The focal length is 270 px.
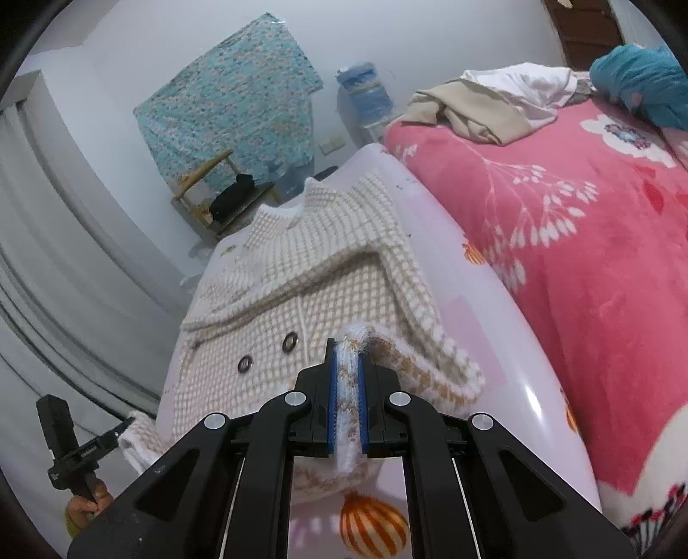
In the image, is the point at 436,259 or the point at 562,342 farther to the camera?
the point at 436,259

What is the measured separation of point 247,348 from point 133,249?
5.187 ft

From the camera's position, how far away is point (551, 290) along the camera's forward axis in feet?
0.583

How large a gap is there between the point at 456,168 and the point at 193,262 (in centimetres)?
181.8

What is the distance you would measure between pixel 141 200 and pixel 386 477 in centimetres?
194.4

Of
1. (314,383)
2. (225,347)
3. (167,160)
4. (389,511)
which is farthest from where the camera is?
(167,160)

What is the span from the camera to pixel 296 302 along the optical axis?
34.4 cm

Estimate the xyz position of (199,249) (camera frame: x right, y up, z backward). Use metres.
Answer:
(-1.139, 0.274, -1.762)

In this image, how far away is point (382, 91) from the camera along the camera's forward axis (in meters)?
1.319

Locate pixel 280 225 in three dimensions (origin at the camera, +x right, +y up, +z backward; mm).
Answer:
(-146, 126, -533)

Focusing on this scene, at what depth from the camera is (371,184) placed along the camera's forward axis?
39.7cm

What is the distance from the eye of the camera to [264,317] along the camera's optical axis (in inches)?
13.96

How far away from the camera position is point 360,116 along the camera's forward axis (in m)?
1.471

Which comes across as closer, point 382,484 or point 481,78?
point 382,484

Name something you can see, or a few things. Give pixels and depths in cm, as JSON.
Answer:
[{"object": "pink flowered blanket", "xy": [558, 258], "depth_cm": 18.0}]

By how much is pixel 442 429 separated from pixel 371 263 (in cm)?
27.3

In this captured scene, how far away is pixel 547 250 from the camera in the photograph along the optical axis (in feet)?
0.628

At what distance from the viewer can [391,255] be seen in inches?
11.37
